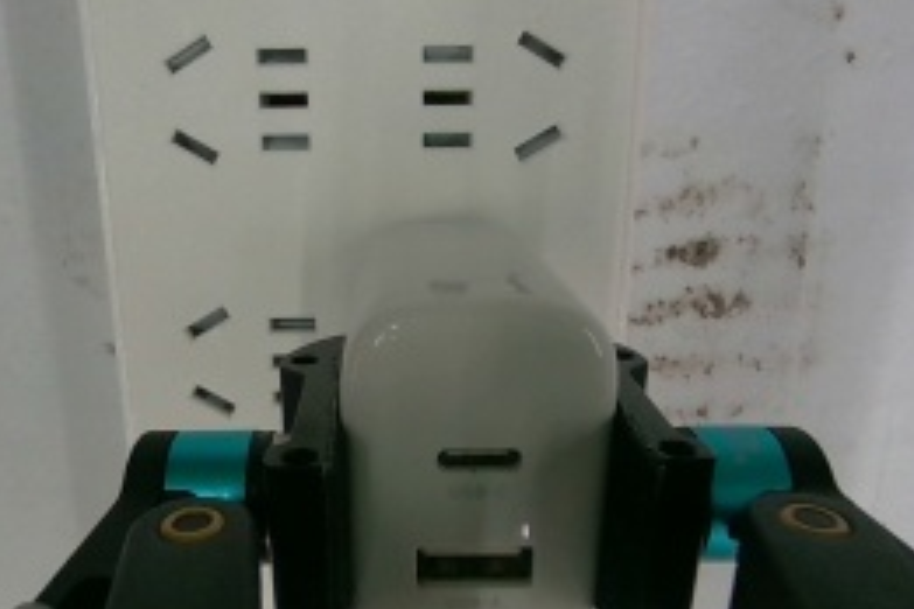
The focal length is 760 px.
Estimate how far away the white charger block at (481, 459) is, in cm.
8.6
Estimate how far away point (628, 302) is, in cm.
15.4
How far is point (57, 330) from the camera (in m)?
0.158
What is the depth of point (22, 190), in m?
0.150
